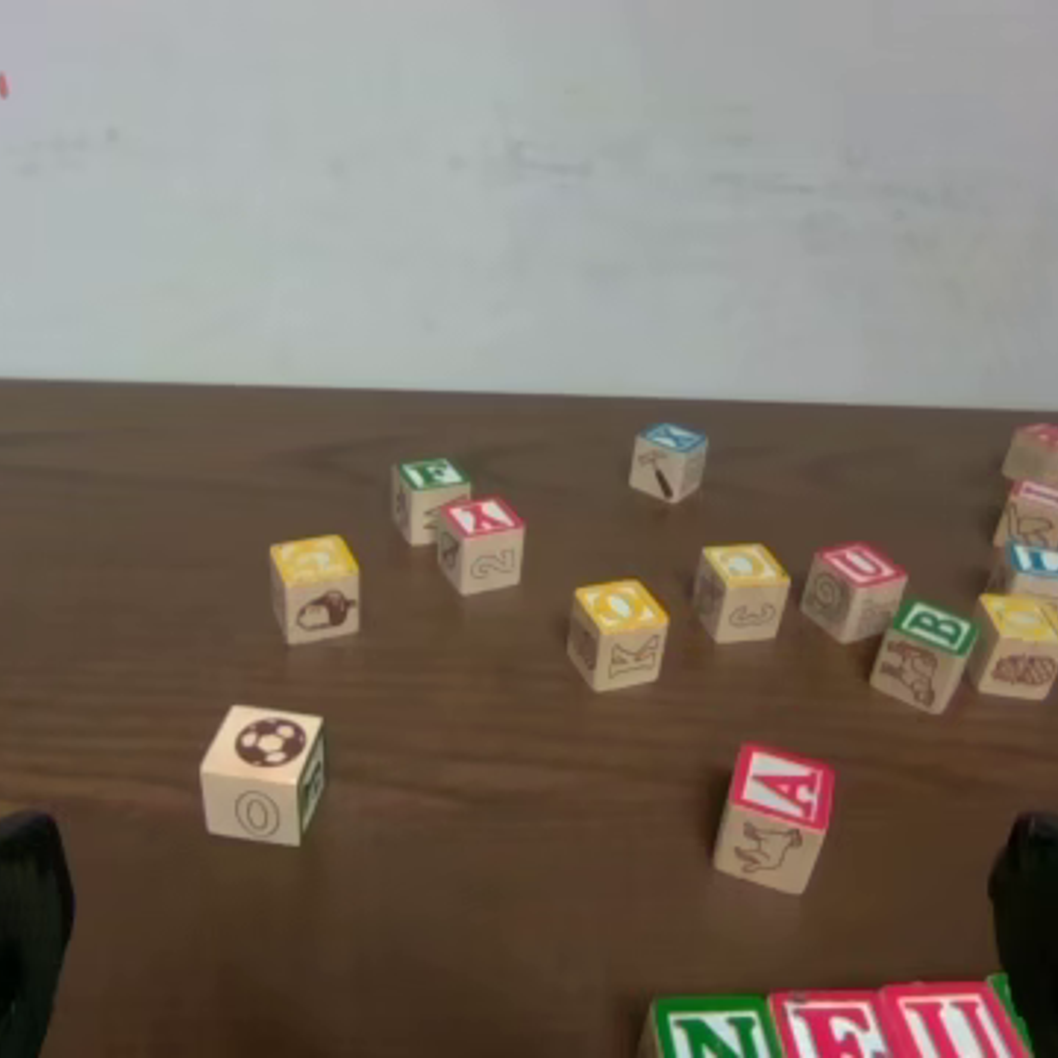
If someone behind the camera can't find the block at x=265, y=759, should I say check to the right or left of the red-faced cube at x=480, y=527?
left
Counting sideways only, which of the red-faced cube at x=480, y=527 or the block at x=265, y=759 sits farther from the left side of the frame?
the red-faced cube
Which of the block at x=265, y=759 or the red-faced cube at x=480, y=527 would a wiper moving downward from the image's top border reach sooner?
the red-faced cube
